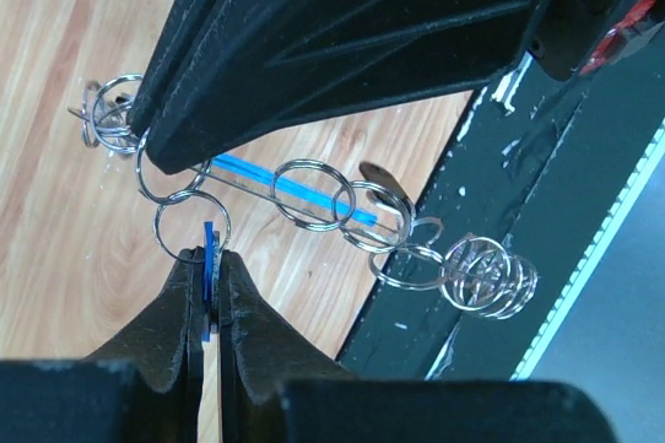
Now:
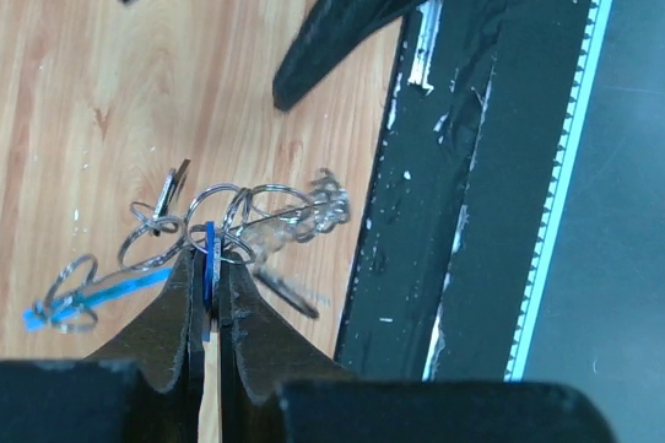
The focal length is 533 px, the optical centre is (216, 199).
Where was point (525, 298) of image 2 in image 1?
[538, 335]
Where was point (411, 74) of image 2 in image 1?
[497, 90]
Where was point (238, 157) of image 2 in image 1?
[299, 129]
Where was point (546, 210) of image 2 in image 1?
[584, 256]
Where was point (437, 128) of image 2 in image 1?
[505, 151]
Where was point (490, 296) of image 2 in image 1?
[506, 325]
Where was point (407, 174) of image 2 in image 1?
[463, 191]
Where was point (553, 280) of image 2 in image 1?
[570, 324]
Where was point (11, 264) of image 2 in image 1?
[30, 187]
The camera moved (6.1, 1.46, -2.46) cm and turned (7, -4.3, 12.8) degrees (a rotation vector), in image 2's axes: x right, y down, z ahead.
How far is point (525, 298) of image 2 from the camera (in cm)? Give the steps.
Same point in image 1: (538, 335)
Lens distortion: small
Without the rotation = (538, 335) rotated by (-7, 4.3, -12.8) degrees = (639, 328)
Shift in x = 639 − 525 = 114 px
Pixels from centre = 639 − 216 = 423 px
Depth = (focal length × move right − pixels from centre × move ahead) ÷ shift = (533 × 6.1 − 423 × (-2.46)) ÷ 114 = (3251.3 − (-1040.58)) ÷ 114 = 4291.88 ÷ 114 = 37.6 cm
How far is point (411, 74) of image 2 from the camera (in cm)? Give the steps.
Same point in image 1: (497, 90)
Lens distortion: small
Without the rotation = (497, 90) rotated by (-7, 4.3, -12.8) degrees = (517, 88)
Shift in x = 517 − 411 = 106 px
Pixels from centre = 517 − 216 = 301 px
Depth = (focal length × move right − pixels from centre × move ahead) ÷ shift = (533 × 6.1 − 301 × (-2.46)) ÷ 106 = (3251.3 − (-740.46)) ÷ 106 = 3991.76 ÷ 106 = 37.7 cm
